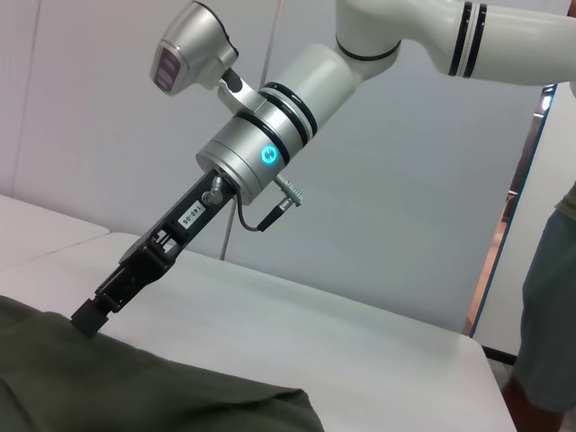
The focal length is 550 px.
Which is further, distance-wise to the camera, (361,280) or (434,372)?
(361,280)

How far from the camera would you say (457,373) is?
650 millimetres

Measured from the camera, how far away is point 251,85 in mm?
811

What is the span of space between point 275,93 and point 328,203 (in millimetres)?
376

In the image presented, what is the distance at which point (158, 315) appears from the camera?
60.9 cm

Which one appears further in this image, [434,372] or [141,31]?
[141,31]

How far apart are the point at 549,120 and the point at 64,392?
86.07 inches

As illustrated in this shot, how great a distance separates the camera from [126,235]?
0.873m

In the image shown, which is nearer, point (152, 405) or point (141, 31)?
point (152, 405)

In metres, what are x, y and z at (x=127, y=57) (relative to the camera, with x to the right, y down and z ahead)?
(-0.234, -0.246, 0.838)

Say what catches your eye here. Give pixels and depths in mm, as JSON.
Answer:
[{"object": "cloth", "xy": [134, 387], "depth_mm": 450}]

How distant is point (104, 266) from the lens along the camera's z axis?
71.3 centimetres

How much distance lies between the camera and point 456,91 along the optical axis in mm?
760

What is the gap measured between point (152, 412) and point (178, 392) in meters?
0.036

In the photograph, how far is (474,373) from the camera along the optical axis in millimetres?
663

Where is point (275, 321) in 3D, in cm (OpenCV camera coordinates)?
(-0.7, 12.6, 67.0)

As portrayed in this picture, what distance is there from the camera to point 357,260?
82.4cm

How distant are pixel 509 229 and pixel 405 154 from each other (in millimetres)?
1663
